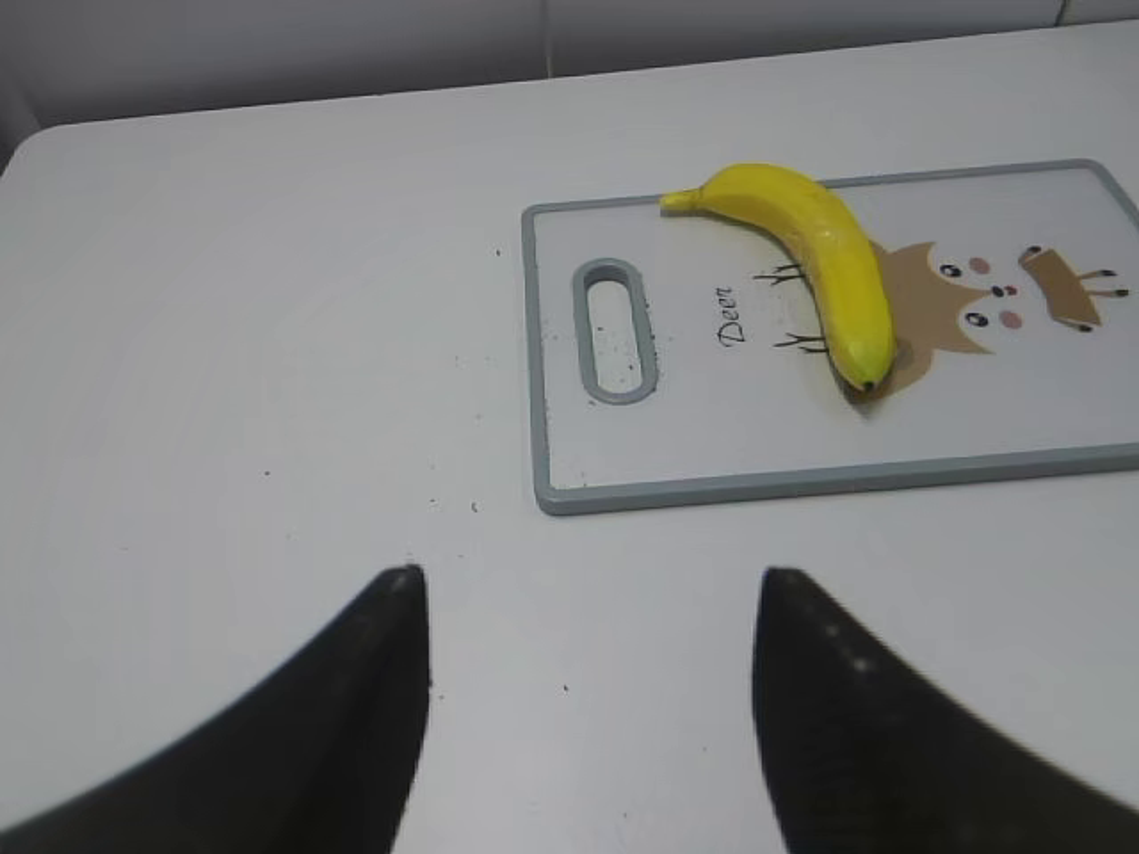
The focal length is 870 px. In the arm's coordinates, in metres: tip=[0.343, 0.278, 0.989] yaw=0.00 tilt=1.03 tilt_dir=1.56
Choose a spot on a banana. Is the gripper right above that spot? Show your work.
Banana: at (776, 200)
Spot straight below the gripper: below the image
Gap right in the image: about 0.112 m
Gap up in the image: about 0.347 m
Image right, in the arm's axes = (cos(yaw), sin(yaw)) = (cos(0.00), sin(0.00)) = (1.000, 0.000)
Image up, in the arm's axes = (-sin(yaw), cos(yaw)) = (0.000, 1.000)
Move = gap right * image right + gap up * image up = 0.112 * (1.000, 0.000) + 0.347 * (0.000, 1.000) = (0.112, 0.347) m
Goal = tip + move = (0.343, 0.278) + (0.112, 0.347) = (0.455, 0.625) m
Distance to move = sqrt(0.112^2 + 0.347^2) = 0.365 m
Lined up (within 0.02 m)? 0.365 >= 0.02, so no
